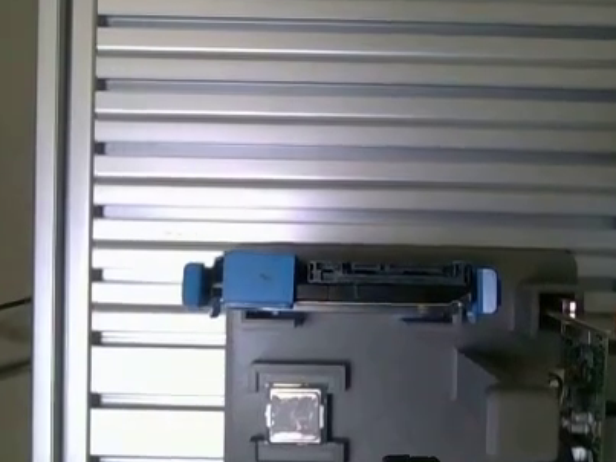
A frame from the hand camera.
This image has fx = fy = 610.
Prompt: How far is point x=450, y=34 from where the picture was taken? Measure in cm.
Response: about 38.1 centimeters

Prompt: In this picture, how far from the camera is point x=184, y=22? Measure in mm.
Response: about 398 millimeters

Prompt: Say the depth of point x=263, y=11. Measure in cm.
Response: about 39.3 centimeters

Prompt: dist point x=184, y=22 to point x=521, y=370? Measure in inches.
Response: about 11.8 inches

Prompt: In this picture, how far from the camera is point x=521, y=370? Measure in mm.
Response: about 353 millimeters

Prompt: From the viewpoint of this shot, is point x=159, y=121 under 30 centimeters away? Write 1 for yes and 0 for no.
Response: 0

